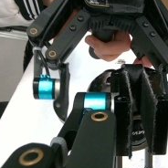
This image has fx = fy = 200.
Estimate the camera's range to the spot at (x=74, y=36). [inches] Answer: 6.2
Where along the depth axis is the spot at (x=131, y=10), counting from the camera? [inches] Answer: 6.3
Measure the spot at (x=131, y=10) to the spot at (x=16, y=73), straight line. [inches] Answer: 47.0
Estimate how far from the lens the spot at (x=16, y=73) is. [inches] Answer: 50.0
